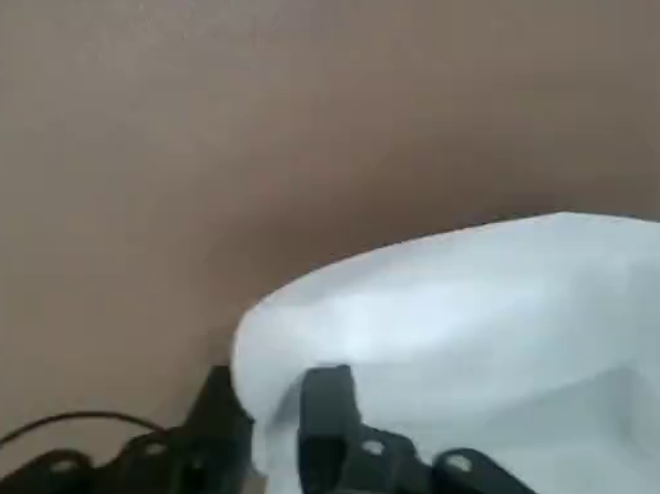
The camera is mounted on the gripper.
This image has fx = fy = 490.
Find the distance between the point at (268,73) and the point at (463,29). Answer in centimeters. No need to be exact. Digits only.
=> 6
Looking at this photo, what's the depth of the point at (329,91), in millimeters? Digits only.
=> 150
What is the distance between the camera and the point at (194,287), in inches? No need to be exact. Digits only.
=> 7
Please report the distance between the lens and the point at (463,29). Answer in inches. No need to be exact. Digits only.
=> 6
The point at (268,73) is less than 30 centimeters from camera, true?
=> yes
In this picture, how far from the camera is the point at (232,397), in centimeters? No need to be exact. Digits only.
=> 12
